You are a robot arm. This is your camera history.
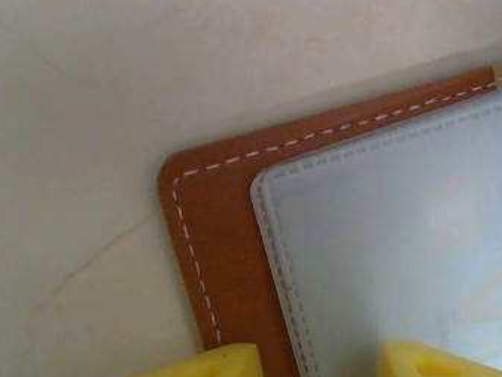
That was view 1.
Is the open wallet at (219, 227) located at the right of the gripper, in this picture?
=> No
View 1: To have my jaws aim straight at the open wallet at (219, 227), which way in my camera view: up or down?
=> Up
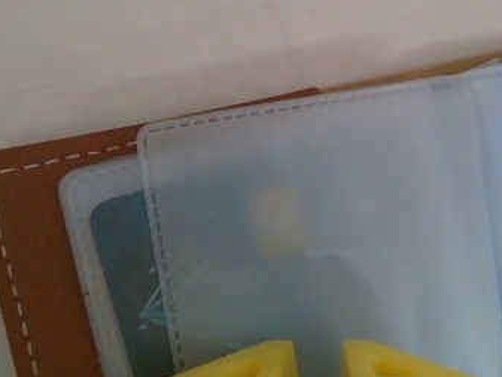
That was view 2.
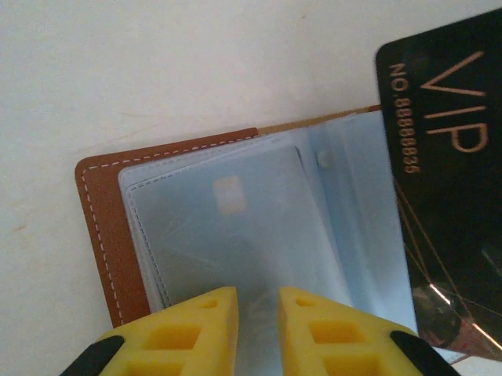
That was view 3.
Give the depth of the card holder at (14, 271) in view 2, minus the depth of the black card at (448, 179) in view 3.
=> 2 cm
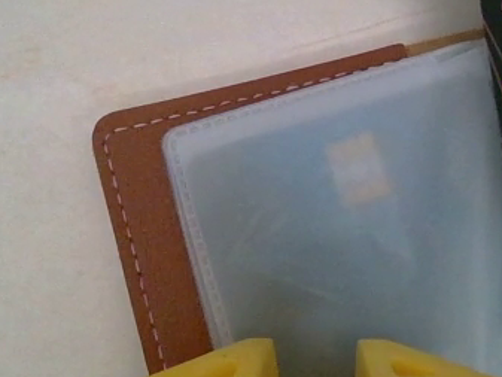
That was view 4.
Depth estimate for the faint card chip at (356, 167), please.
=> 10 cm
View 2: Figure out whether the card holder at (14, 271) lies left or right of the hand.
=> Left
